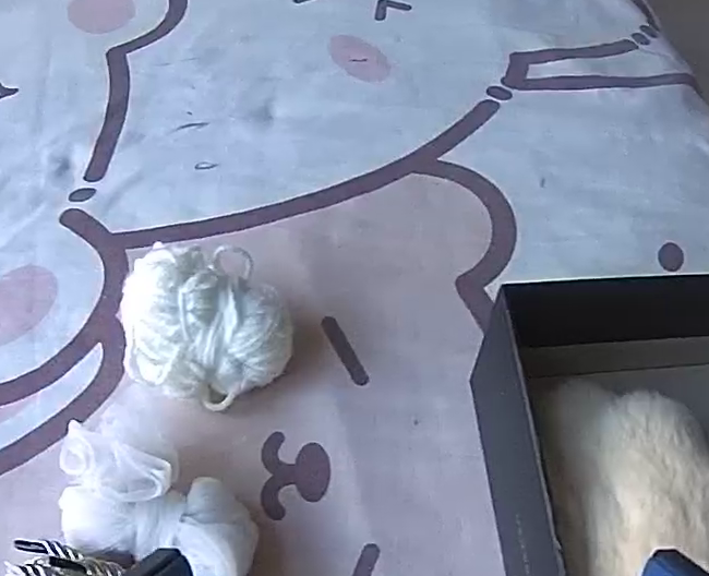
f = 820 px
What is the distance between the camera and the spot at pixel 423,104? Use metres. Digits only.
0.434
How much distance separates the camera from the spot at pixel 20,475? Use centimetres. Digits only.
30.5
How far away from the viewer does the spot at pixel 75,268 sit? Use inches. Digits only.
14.4
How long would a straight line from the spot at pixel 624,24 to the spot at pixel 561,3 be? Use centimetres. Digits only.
4.3
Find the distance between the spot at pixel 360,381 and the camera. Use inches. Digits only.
13.1
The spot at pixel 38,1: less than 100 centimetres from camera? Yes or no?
Yes
